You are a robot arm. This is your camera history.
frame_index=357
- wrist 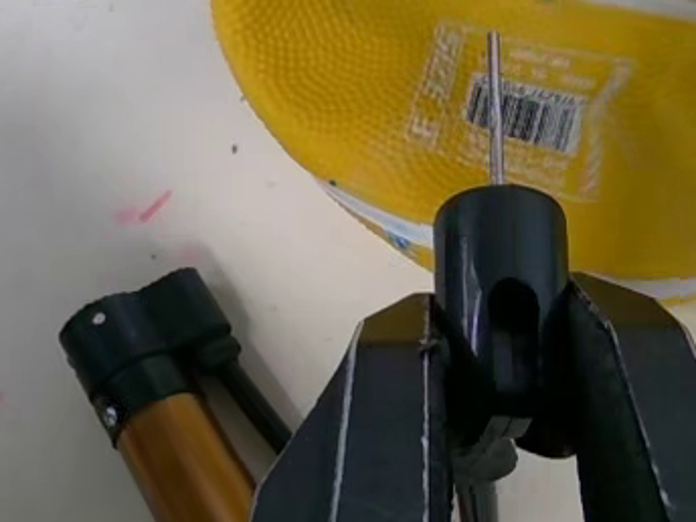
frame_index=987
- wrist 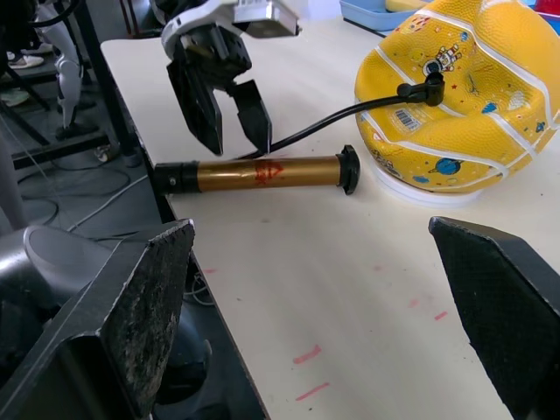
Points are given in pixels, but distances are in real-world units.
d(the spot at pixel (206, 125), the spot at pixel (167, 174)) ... 7.2 cm
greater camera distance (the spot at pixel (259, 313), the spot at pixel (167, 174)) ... the spot at pixel (167, 174)
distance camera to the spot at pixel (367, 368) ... 21.2 cm
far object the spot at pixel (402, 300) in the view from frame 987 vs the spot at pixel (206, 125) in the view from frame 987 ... the spot at pixel (206, 125) in the view from frame 987
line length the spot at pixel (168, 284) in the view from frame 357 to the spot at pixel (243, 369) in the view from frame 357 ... 3.4 cm
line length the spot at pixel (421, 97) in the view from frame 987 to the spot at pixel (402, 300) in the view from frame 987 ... 17.3 cm
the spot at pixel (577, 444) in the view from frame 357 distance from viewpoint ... 8.5 cm
